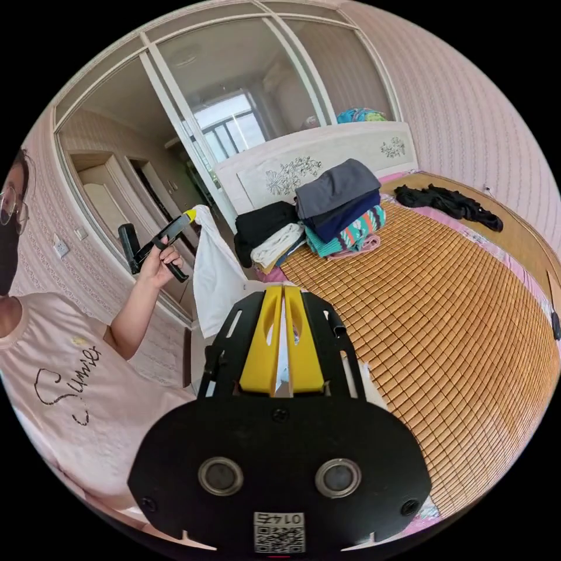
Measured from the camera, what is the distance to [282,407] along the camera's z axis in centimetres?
4.6

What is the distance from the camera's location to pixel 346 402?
46 millimetres

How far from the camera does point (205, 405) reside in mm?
45

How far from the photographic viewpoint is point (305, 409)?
4.5 cm
